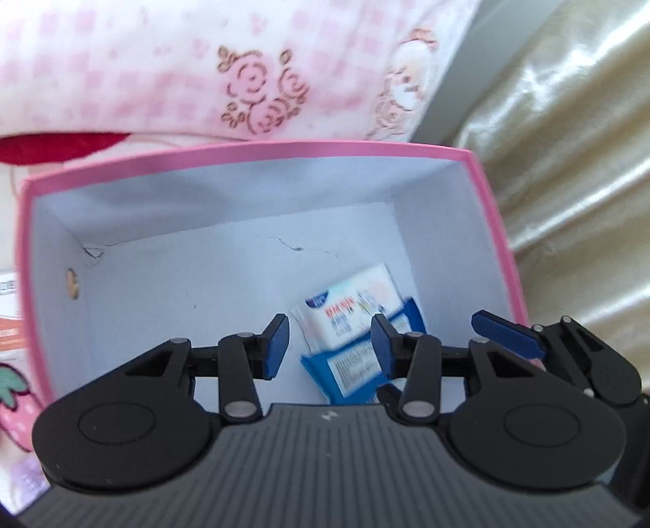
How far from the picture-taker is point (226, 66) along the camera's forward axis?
182mm

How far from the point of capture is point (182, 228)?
0.197 m

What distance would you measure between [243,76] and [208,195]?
4.12 inches

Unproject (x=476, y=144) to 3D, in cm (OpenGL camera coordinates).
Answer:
(25.4, 18.2, -45.3)

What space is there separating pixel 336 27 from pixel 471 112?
0.326 m

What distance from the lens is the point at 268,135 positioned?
0.238 metres

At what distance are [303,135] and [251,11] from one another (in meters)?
0.121

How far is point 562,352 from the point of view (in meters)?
0.128

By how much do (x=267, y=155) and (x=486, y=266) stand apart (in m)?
0.185

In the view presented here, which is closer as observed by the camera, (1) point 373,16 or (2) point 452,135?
(1) point 373,16

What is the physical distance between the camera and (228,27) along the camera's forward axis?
0.532ft

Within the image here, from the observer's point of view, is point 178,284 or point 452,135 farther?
point 452,135

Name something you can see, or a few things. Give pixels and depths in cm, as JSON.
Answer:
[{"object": "white wipes pack", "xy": [354, 309], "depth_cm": 22.8}, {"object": "pink-rimmed box", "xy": [260, 148], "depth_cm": 13.2}, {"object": "blue pack", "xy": [349, 366], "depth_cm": 21.2}]

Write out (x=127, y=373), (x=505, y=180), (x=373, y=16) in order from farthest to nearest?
(x=505, y=180) > (x=373, y=16) > (x=127, y=373)

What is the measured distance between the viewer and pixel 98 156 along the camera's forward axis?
0.175 m

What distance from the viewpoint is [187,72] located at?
6.74 inches

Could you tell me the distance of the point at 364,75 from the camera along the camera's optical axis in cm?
23.8

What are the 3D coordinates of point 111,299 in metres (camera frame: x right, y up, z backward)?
(-0.147, -0.033, -0.167)
